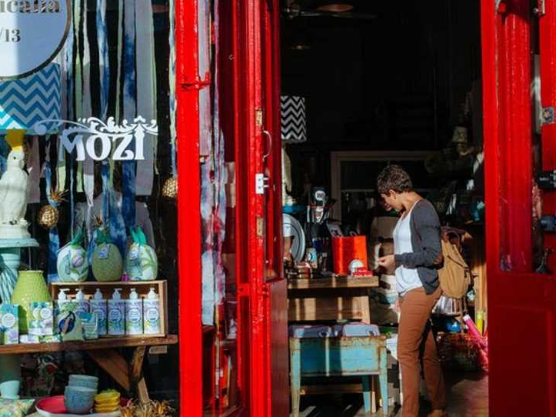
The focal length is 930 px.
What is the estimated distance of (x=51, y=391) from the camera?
578 centimetres

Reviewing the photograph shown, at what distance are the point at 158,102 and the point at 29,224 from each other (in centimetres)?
111

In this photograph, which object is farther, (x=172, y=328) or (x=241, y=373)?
(x=172, y=328)

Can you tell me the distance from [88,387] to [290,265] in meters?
2.70

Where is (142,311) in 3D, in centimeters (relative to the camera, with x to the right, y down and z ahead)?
(-81, 62, 554)

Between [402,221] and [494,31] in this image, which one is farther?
[402,221]

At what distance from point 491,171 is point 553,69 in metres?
0.71

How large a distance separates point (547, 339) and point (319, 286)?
135 inches

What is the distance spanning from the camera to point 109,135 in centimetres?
582

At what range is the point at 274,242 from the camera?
5000 millimetres

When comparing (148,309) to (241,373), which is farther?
(148,309)

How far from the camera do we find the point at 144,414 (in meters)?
5.32

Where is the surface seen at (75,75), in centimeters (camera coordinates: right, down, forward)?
(-128, -84, 584)

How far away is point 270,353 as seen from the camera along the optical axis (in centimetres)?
452

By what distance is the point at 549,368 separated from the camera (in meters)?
4.06

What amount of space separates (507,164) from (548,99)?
0.53 m

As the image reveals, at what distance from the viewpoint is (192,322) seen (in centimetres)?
368

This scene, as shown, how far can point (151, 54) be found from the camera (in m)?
5.89

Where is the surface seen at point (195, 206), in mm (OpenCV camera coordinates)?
(-329, -8, 3707)

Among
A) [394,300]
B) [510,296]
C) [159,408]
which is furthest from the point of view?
[394,300]

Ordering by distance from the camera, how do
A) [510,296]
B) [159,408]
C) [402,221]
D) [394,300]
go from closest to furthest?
1. [510,296]
2. [159,408]
3. [402,221]
4. [394,300]

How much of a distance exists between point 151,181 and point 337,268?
246 centimetres

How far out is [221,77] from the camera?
4.66m
